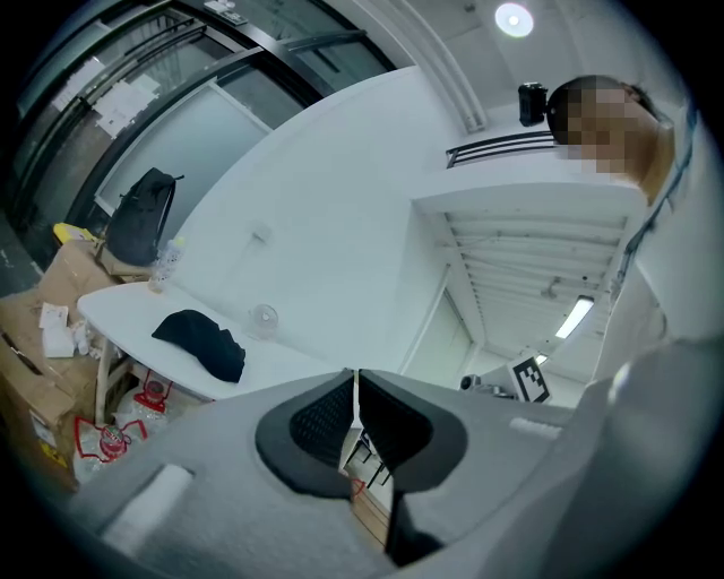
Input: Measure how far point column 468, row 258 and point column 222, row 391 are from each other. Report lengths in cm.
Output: 297.3 cm.
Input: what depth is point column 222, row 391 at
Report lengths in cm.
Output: 32.0 cm.
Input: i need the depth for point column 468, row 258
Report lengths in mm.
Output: 2352 mm.
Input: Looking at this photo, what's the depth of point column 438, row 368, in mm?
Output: 3413 mm.
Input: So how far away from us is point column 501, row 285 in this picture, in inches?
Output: 93.2 in.
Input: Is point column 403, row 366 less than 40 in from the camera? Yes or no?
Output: No.
